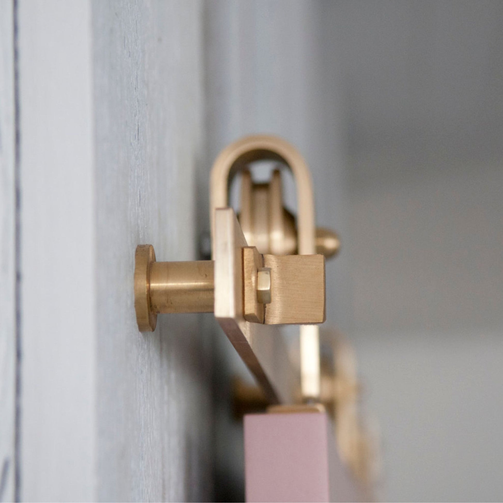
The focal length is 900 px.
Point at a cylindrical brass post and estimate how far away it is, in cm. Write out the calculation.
Location: (182, 287)
Edge pixels: (150, 287), (214, 286)
Size in pixels = sqrt((214 - 150)^2 + (287 - 286)^2) = 64 px
Physical size: about 2.4 cm
Depth = focal length * physical size / size in pixels = 900 * 2.4 / 64 = 33.8 cm
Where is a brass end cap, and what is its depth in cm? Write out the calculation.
Location: (143, 288)
Edge pixels: (142, 244), (144, 331)
Size in pixels = sqrt((144 - 142)^2 + (331 - 244)^2) = 87 px
Physical size: about 3.2 cm
Depth = focal length * physical size / size in pixels = 900 * 3.2 / 87 = 33.1 cm
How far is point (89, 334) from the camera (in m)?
0.289
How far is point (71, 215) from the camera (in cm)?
29.0
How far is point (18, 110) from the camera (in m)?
0.293
